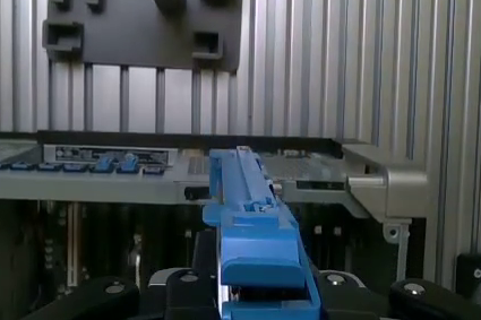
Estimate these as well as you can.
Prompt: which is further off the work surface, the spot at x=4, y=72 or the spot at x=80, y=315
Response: the spot at x=80, y=315

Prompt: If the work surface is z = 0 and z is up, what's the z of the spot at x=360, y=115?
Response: 0 cm

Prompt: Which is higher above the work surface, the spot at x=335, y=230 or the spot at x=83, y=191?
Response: the spot at x=83, y=191

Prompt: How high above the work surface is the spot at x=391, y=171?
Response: 16 cm

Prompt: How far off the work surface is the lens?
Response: 48 cm

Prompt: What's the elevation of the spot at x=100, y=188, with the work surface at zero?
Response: 17 cm

